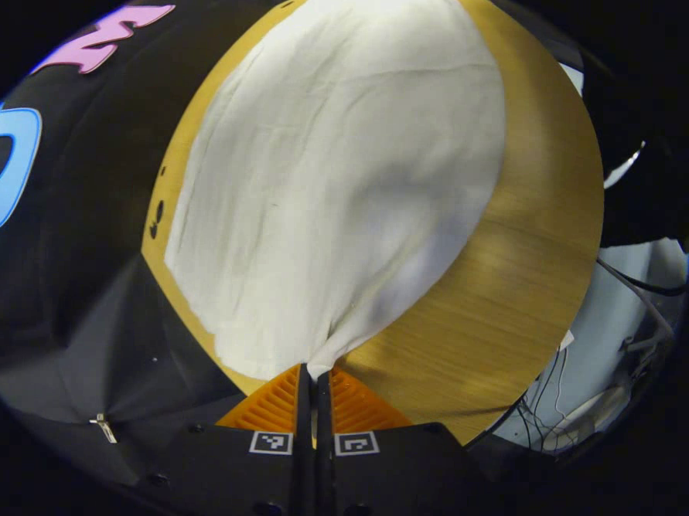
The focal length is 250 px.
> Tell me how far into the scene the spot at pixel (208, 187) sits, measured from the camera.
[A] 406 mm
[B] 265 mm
B
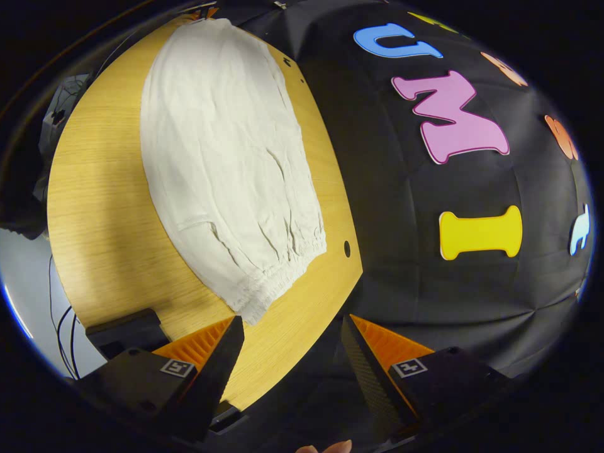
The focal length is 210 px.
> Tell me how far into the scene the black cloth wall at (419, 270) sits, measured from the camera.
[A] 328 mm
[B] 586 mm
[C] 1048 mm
B
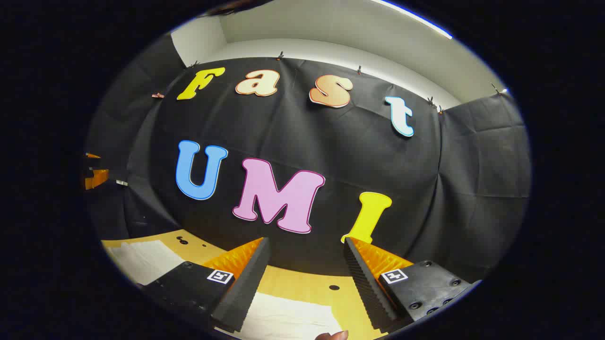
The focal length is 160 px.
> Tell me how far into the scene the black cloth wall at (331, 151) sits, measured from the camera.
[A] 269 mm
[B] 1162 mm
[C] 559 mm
C
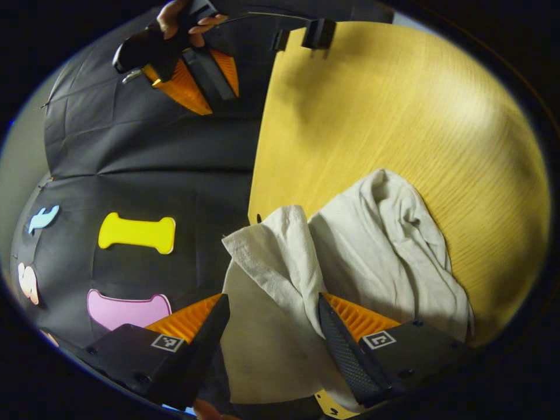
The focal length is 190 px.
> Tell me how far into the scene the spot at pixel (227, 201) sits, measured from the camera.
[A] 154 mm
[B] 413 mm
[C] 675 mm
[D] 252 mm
C
